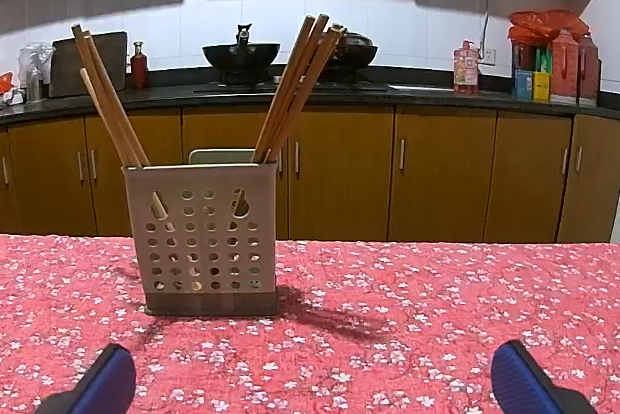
Input: In the real world, how wide is the perforated beige utensil holder? Report lengths in cm. Tell me briefly.
Output: The perforated beige utensil holder: about 12.9 centimetres.
